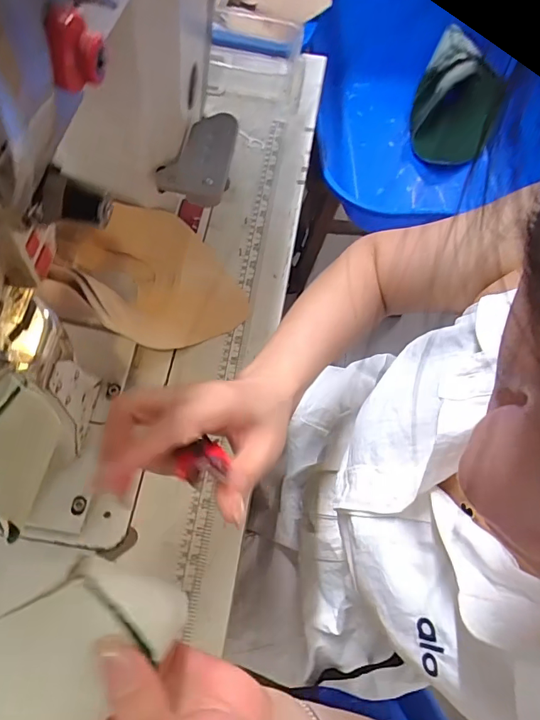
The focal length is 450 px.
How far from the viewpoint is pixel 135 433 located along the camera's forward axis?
236mm

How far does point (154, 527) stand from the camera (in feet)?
1.394

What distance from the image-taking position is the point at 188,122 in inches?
18.96

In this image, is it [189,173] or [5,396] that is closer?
[5,396]

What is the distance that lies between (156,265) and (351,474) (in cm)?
33.1

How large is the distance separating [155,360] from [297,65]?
0.524 metres

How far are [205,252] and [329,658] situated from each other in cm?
50.7

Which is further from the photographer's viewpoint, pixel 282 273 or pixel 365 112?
pixel 365 112

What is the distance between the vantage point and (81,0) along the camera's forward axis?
0.186m

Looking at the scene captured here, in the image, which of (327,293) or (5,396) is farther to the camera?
(327,293)

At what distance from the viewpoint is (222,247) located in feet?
1.811

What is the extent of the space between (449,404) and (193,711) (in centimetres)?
20.7

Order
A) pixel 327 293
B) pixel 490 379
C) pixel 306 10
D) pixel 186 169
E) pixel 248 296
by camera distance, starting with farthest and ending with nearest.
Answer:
pixel 306 10
pixel 248 296
pixel 186 169
pixel 327 293
pixel 490 379

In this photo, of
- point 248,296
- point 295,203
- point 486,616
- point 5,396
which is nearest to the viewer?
point 486,616

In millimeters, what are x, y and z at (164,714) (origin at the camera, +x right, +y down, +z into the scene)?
(-43, 144, 184)

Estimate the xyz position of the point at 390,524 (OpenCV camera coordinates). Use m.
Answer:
(0.083, 0.113, 0.312)

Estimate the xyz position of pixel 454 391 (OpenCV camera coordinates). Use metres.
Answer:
(0.103, 0.017, 0.253)

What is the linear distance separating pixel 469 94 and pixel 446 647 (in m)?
1.089

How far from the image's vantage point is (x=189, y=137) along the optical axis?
0.492 meters

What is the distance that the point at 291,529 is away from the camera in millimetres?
582

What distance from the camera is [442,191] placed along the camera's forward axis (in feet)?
3.363

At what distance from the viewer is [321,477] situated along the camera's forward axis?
531 millimetres

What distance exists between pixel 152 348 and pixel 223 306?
9.7cm
